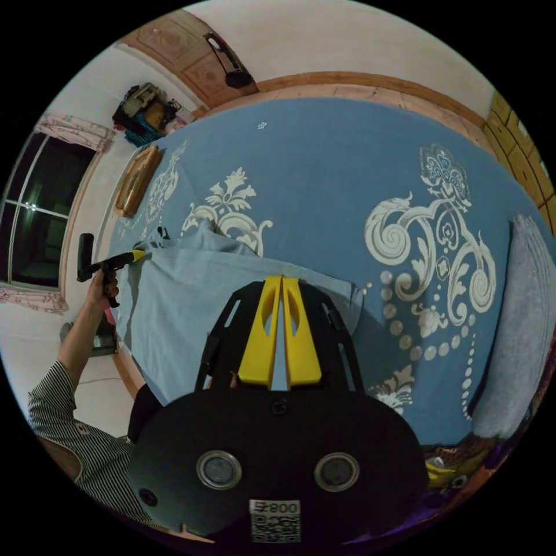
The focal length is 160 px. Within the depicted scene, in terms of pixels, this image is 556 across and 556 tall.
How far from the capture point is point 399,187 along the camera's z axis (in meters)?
0.19

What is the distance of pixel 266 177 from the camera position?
0.911 ft

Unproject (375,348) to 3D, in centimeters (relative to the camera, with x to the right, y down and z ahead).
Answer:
(13.4, 9.1, 19.4)

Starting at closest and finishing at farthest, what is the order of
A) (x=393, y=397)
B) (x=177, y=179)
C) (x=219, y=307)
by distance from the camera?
(x=393, y=397) → (x=219, y=307) → (x=177, y=179)

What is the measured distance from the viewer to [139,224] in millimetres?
502

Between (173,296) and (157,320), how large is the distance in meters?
0.11

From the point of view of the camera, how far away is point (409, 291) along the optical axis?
0.601ft

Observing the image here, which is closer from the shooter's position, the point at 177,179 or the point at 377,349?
the point at 377,349

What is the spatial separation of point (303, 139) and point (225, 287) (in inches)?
13.26

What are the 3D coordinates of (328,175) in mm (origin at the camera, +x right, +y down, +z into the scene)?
(83, -185, 234)

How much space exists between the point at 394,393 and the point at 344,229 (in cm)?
26.0

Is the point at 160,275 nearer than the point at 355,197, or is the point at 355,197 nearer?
the point at 355,197

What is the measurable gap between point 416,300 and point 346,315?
0.349ft

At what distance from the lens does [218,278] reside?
289 mm

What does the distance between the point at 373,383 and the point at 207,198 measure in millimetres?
491

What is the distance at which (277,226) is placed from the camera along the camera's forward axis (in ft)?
0.86

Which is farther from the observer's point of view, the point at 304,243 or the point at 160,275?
the point at 160,275

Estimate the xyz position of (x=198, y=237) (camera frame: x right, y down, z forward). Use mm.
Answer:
(-169, -98, 307)

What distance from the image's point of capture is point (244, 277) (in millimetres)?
269

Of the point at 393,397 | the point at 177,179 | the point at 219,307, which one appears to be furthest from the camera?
the point at 177,179

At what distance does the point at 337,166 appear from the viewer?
22.8 centimetres

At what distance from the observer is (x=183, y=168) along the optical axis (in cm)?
40.4

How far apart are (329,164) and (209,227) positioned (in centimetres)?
25.6
